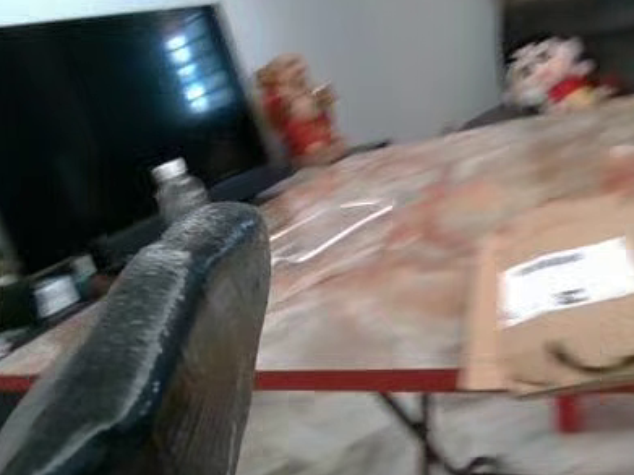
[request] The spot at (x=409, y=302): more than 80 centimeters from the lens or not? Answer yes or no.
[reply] no
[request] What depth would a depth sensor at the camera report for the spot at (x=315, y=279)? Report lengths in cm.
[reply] 58.0
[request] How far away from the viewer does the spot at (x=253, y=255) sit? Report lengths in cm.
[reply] 8.7
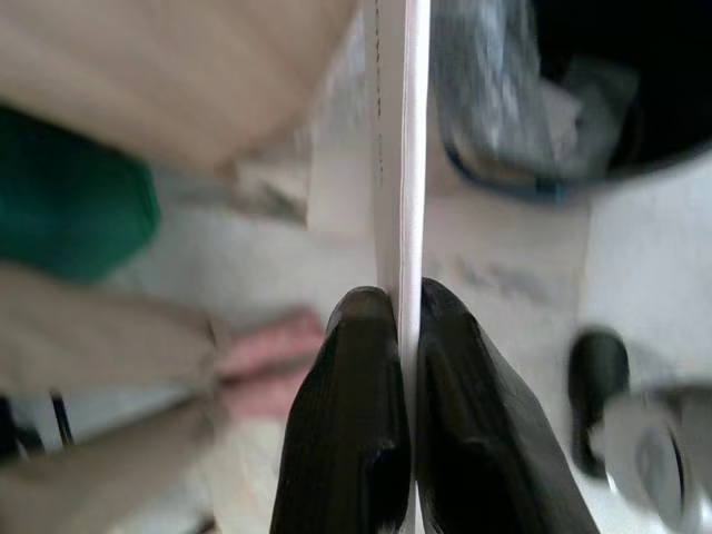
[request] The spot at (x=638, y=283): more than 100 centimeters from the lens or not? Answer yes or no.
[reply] no
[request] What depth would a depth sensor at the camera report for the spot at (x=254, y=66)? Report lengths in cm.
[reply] 52.0
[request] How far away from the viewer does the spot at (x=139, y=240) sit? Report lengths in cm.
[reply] 85.8
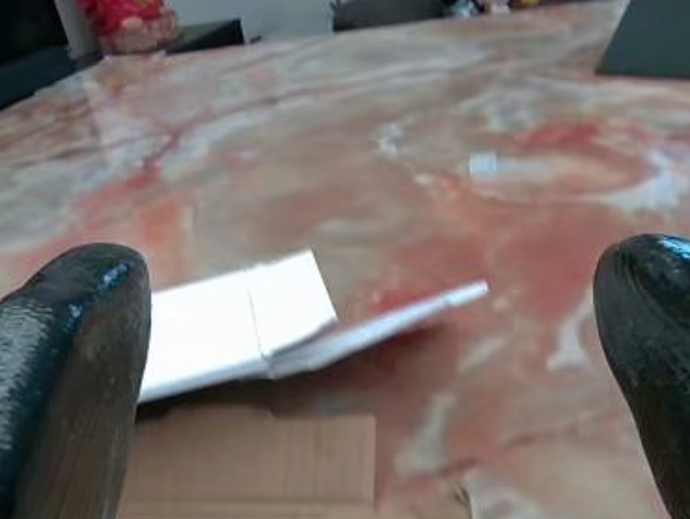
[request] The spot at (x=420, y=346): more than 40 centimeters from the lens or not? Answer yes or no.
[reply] no
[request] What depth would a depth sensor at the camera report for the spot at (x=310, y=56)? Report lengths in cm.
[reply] 71.8
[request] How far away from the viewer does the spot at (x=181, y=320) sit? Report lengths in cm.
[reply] 24.8
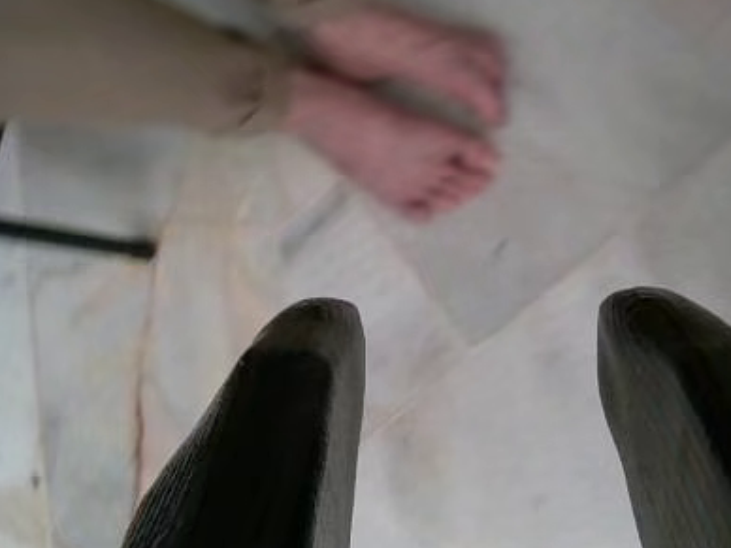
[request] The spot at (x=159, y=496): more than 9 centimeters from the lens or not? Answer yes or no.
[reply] no
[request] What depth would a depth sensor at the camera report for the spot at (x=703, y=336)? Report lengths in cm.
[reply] 7.6
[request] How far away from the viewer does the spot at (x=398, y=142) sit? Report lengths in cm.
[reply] 66.9
